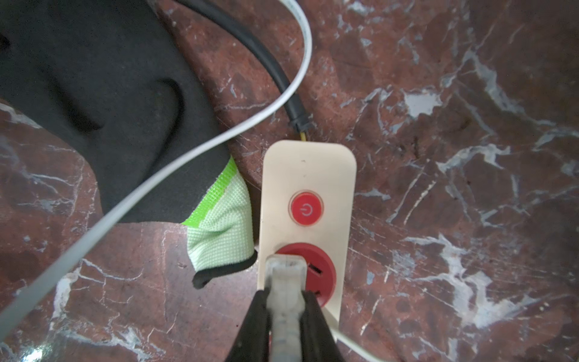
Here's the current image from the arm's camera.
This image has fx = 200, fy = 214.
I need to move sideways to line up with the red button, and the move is 1.1 cm right.
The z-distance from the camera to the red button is 10.0 cm.
